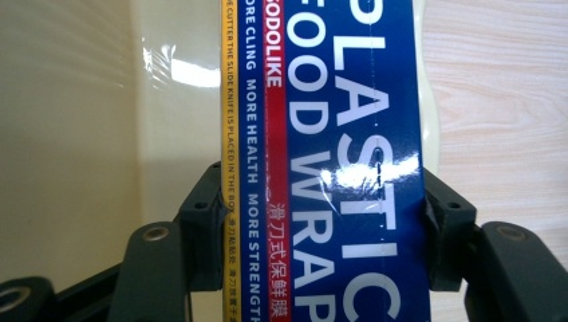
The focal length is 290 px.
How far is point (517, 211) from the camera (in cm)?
32.8
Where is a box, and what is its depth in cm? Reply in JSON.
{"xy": [324, 185], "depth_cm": 7.9}
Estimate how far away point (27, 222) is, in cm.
11.7
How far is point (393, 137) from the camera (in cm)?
8.1
